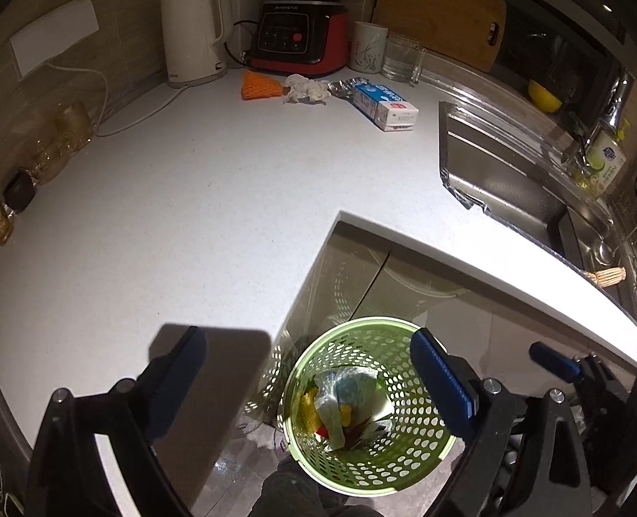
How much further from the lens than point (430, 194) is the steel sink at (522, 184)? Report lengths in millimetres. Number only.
250
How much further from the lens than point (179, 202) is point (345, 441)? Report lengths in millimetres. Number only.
193
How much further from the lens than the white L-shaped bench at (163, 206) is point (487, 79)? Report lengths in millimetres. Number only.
227
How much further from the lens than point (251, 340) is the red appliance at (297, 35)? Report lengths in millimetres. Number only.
208
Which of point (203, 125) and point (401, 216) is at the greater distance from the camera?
point (203, 125)
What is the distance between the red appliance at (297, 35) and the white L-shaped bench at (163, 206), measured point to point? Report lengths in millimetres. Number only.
452
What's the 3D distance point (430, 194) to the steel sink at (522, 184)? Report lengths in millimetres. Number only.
515
